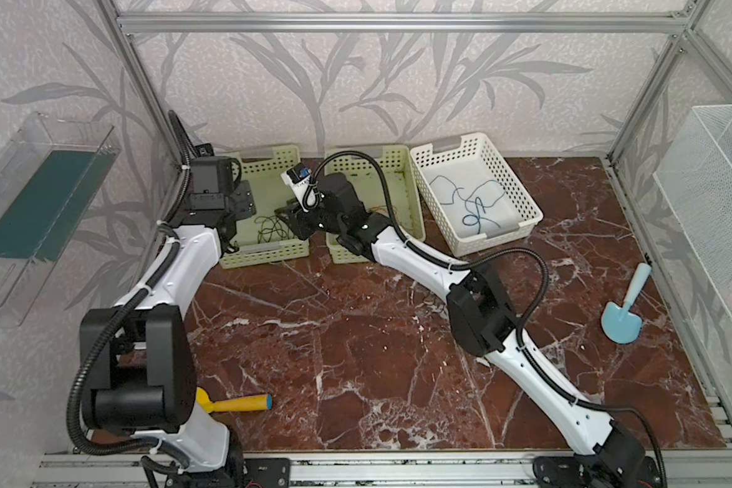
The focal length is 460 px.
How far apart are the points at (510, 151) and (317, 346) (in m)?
0.740
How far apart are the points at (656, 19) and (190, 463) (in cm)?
116.0
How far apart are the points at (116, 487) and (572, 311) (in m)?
0.897
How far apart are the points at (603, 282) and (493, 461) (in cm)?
45.3
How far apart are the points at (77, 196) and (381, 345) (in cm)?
58.4
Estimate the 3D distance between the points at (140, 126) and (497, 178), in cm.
88.3
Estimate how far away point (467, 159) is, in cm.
120.7
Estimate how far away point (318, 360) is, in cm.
88.9
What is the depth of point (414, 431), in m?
0.809
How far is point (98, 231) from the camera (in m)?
0.940
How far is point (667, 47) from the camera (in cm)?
101.9
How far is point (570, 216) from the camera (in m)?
1.114
